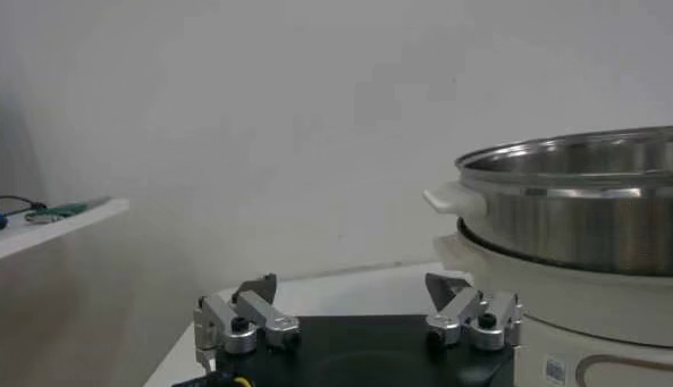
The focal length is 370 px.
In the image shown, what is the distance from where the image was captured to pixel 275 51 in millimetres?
653

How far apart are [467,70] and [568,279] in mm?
456

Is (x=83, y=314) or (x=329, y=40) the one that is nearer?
(x=329, y=40)

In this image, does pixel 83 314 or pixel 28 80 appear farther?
pixel 83 314

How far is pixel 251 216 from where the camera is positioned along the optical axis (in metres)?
0.71

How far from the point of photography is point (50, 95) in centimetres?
67.9

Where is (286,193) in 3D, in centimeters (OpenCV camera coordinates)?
(-9.4, 0.0, 69.7)

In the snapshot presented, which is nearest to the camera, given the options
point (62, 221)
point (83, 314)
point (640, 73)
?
point (62, 221)

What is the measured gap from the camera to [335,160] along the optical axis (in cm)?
68.4

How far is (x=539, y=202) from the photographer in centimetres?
29.0

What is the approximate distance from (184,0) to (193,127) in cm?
21.9

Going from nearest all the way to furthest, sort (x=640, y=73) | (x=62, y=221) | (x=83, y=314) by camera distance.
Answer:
1. (x=62, y=221)
2. (x=640, y=73)
3. (x=83, y=314)

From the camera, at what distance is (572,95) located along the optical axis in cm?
64.6

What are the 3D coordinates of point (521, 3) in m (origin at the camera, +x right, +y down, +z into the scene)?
(0.309, -0.316, 0.620)

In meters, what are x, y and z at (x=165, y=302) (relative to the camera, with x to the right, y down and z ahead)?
(-0.344, 0.218, 0.740)

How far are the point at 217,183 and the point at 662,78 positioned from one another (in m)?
0.80

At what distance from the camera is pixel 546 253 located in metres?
0.29

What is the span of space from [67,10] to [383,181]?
2.104 ft

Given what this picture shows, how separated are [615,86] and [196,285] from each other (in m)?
0.85

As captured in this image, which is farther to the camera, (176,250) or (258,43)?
(176,250)

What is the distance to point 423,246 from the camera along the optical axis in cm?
70.6

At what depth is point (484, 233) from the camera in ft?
1.17

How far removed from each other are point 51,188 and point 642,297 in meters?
0.89
